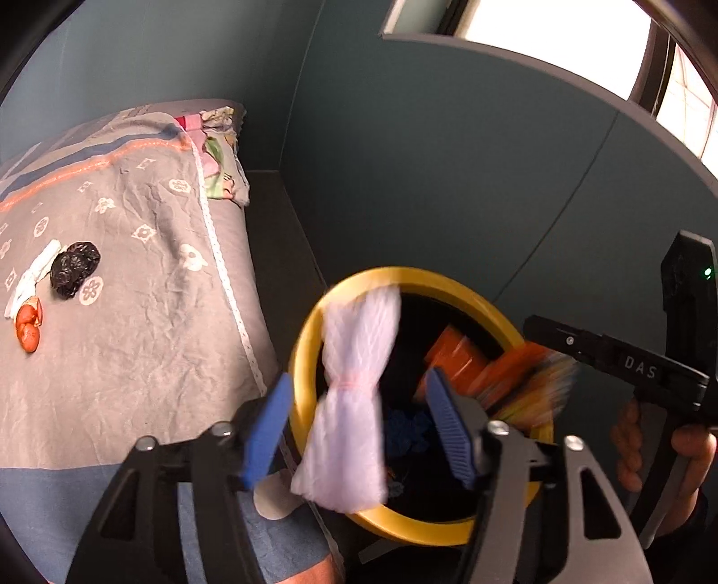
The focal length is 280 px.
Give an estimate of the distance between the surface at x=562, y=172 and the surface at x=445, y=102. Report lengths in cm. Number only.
27.8
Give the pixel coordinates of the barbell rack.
can't see any barbell rack
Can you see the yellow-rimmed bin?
yes
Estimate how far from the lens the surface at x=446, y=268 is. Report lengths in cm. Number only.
50.0
